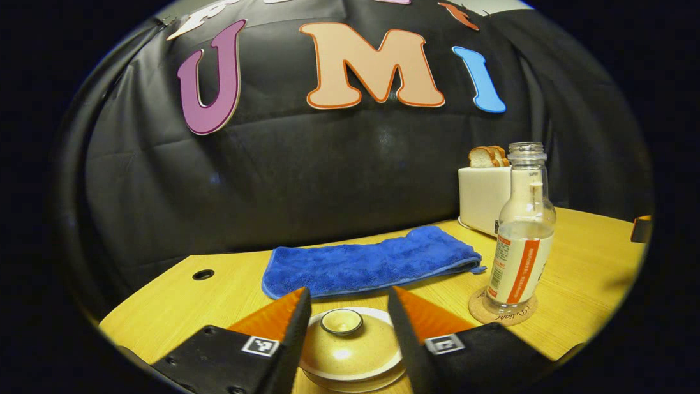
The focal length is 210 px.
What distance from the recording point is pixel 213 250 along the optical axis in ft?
1.454

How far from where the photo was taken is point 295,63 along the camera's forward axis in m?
0.354

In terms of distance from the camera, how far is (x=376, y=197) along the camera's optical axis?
0.460m

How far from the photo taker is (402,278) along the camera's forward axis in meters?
0.235

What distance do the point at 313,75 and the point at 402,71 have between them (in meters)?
0.205

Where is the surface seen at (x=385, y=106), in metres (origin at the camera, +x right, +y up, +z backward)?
(0.079, 0.225, -0.404)

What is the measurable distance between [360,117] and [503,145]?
435mm

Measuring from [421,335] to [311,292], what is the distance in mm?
194

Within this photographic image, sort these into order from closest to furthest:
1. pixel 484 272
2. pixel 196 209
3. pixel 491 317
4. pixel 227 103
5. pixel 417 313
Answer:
pixel 417 313
pixel 491 317
pixel 484 272
pixel 227 103
pixel 196 209

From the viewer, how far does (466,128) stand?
0.443 m

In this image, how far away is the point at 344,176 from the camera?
1.436 ft

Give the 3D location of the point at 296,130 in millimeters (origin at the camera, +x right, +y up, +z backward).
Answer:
(-112, 159, -397)

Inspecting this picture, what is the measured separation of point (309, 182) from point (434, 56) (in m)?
0.512

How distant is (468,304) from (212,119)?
1.894ft

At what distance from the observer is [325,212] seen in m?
0.458

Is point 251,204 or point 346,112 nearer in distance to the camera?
point 346,112

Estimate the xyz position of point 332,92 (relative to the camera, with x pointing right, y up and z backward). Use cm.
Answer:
(-3.4, 24.1, -36.6)

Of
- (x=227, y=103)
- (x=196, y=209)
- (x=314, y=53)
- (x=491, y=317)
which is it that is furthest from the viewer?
(x=196, y=209)

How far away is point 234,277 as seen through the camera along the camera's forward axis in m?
0.320

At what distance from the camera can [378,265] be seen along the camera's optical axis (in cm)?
26.5

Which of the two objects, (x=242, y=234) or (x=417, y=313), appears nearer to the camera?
(x=417, y=313)

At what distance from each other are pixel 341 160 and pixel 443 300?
1.148 ft

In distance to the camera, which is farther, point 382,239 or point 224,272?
point 382,239
